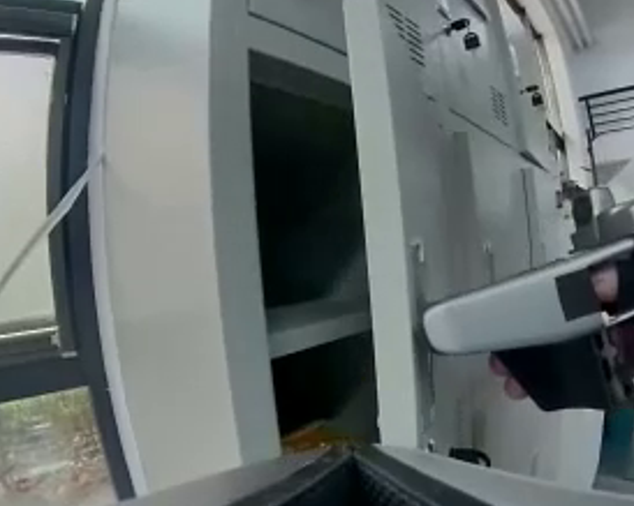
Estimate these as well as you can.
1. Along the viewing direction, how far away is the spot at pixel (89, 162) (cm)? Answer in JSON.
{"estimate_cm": 73.5}
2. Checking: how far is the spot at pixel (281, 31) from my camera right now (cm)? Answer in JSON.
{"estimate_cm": 25.0}
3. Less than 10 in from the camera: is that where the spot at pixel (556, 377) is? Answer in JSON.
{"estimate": true}
